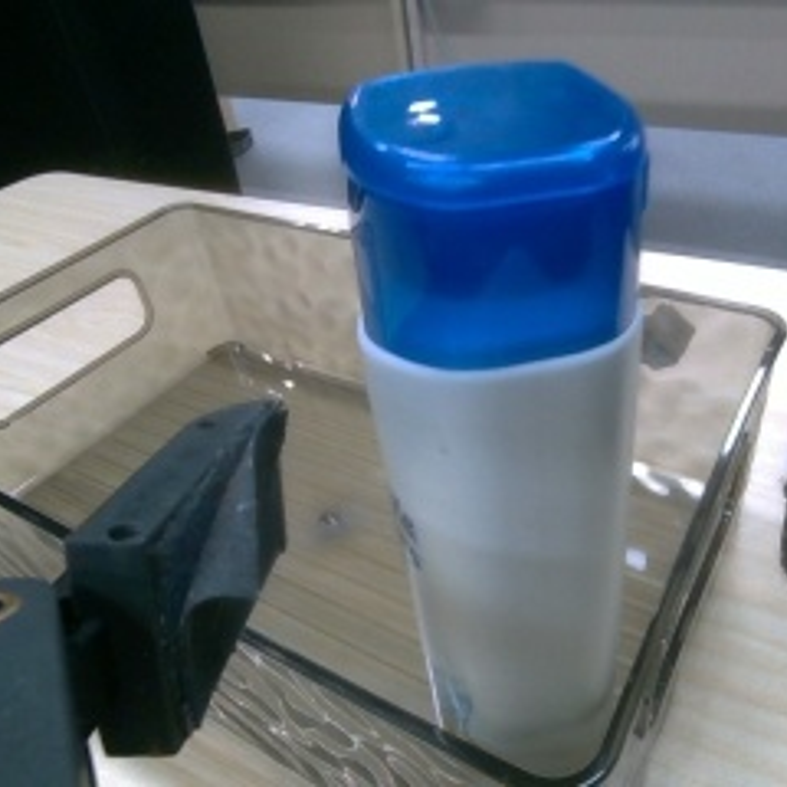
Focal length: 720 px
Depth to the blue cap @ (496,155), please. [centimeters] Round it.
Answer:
7 cm
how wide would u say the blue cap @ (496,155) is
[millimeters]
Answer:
30 mm
